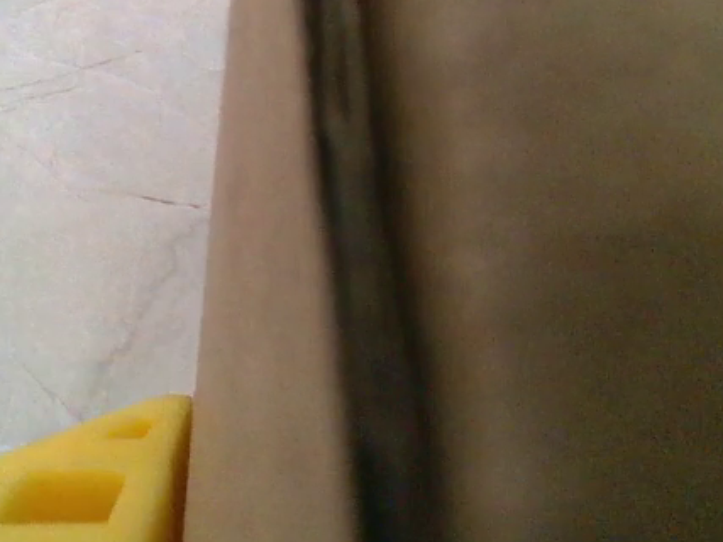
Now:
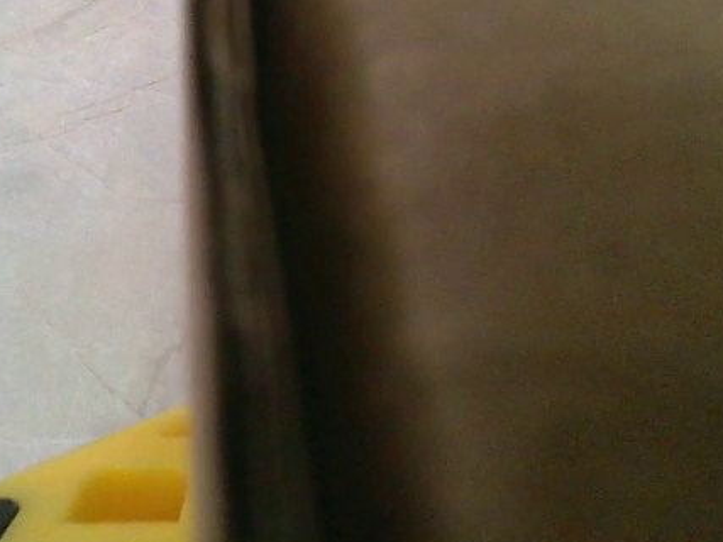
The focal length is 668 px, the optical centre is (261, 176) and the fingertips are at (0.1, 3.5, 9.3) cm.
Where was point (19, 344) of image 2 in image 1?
out of view
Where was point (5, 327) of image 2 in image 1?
out of view
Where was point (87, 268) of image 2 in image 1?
[28, 261]
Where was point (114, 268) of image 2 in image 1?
[57, 263]
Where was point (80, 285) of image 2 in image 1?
[20, 280]
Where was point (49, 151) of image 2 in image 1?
out of view
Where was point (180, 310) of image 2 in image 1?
[128, 310]
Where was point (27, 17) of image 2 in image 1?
out of view
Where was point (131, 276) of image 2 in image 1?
[75, 272]
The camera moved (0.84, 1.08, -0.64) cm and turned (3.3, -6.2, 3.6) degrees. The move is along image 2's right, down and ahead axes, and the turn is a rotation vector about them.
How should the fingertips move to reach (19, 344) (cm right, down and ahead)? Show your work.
Match in image 1: out of view, so can't triangulate
Estimated depth ≈ 17.8 cm
Right of the camera = (x - centre x) × depth / focal length = (19 - 261) × 17.8 / 668 = -6.4 cm
Down from the camera = (y - centre y) × depth / focal length = (344 - 176) × 17.8 / 668 = 4.5 cm
From the fingertips = (right, down, depth) - fingertips = (-6.4, 4.5, 17.8) - (0.1, 3.5, 9.3) = (-6.5, 1.0, 8.5) cm
Would the fingertips close on that exact spot? no
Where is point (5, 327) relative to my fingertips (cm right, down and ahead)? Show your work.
Match in image 1: out of view, so can't triangulate
Estimated depth ≈ 18.1 cm
Right of the camera = (x - centre x) × depth / focal length = (5 - 261) × 18.1 / 668 = -6.9 cm
Down from the camera = (y - centre y) × depth / focal length = (327 - 176) × 18.1 / 668 = 4.1 cm
From the fingertips = (right, down, depth) - fingertips = (-6.9, 4.1, 18.1) - (0.1, 3.5, 9.3) = (-7.0, 0.6, 8.8) cm
Would the fingertips close on that exact spot? no
